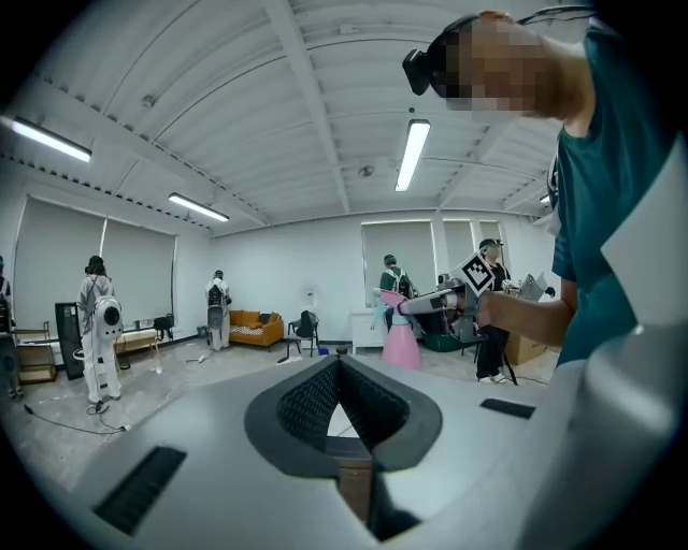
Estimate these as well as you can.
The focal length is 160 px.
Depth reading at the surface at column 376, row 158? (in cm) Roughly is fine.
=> 185cm, roughly.
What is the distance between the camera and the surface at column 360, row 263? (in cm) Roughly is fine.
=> It's roughly 360cm from the lens.
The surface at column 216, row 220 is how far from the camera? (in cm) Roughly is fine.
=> It's 362cm away.
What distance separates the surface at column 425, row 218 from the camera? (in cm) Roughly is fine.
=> I'd estimate 346cm.
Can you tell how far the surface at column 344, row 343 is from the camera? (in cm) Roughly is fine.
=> Looks like 351cm.
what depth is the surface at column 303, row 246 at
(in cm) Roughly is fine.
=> 380cm from the camera.
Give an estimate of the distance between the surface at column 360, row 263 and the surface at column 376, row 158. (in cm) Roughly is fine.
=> Around 217cm.
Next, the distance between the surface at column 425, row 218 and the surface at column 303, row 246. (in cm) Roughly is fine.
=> 297cm
